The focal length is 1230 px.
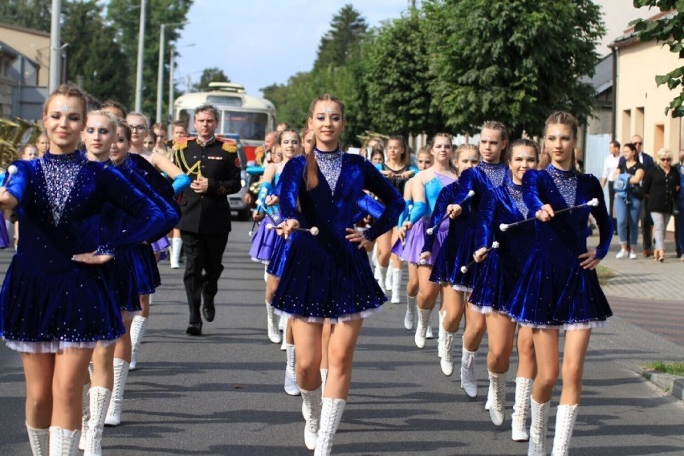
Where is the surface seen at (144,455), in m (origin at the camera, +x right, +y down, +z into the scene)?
(-1.12, 1.30, 7.00)

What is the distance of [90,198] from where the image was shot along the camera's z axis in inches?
223

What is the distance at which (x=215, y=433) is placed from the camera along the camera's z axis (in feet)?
25.1

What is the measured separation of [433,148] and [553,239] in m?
4.17

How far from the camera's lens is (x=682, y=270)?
68.7 feet

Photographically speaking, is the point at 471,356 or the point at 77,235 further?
the point at 471,356

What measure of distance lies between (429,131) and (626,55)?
13407 mm

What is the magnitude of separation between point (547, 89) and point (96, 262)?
20652mm

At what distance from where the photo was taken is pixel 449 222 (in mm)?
9531

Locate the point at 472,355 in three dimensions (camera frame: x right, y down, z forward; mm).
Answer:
(954, 930, 8984)

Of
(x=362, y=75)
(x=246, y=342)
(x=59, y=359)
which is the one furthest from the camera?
(x=362, y=75)

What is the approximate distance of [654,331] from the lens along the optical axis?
1341 cm

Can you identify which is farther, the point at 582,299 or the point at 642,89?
the point at 642,89

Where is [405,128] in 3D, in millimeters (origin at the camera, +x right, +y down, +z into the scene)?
(2444, -3797, 47062)

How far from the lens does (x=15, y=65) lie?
7762cm

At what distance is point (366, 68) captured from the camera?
5172 cm

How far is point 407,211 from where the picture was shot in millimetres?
11641

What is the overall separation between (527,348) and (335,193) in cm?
153

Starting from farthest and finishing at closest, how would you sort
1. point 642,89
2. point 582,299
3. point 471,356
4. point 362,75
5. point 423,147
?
point 362,75, point 642,89, point 423,147, point 471,356, point 582,299

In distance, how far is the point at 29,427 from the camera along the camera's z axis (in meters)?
5.56

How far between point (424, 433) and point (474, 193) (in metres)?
1.72

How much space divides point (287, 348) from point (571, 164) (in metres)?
2.73

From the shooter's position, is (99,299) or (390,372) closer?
(99,299)
